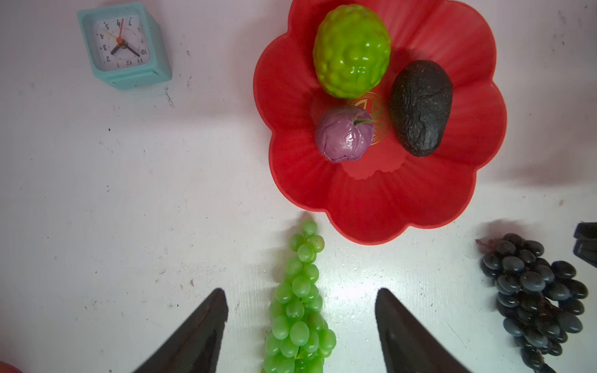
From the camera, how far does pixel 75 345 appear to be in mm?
242

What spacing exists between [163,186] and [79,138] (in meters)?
0.101

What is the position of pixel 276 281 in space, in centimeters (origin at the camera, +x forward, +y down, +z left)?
(25.5, 10.7, 2.6)

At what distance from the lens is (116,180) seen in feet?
0.771

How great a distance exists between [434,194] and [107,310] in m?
0.390

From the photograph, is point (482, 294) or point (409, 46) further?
point (482, 294)

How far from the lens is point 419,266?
268 millimetres

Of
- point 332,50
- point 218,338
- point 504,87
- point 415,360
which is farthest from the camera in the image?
point 504,87

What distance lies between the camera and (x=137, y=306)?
24.4 cm

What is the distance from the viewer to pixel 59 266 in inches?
9.28

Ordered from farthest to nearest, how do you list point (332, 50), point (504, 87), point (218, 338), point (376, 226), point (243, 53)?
point (504, 87) > point (243, 53) > point (376, 226) > point (332, 50) > point (218, 338)

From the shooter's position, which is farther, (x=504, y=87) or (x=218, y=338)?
(x=504, y=87)

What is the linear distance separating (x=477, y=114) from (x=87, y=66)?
1.390 feet

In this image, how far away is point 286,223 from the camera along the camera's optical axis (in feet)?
0.827

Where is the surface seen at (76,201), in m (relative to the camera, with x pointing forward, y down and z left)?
(0.233, 0.016, 0.246)

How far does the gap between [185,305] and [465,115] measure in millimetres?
377

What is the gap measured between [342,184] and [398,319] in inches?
6.87

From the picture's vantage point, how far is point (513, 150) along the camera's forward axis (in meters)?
0.269

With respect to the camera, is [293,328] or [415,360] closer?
[415,360]

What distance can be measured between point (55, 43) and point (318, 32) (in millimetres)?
282

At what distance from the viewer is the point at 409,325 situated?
0.072 meters

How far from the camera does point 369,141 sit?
20.6 centimetres

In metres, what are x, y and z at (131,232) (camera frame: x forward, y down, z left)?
(0.239, 0.049, 0.189)
